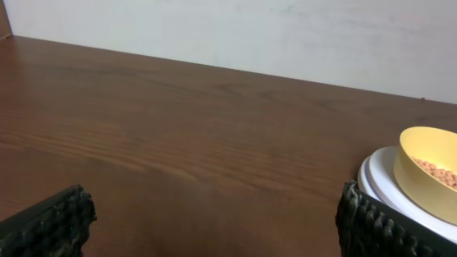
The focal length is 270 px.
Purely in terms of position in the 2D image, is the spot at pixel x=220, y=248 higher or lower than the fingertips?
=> lower
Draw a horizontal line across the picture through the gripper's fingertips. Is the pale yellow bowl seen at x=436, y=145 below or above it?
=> above
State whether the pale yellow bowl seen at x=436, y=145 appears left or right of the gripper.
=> right
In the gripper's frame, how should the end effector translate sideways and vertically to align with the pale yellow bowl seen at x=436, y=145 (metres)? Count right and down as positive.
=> [0.265, 0.106]
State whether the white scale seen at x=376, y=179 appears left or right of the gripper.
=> right
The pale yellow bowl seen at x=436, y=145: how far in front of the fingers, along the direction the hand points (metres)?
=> 0.196
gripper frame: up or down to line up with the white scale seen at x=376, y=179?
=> down
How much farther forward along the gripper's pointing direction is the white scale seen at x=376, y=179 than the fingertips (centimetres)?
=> 16.9
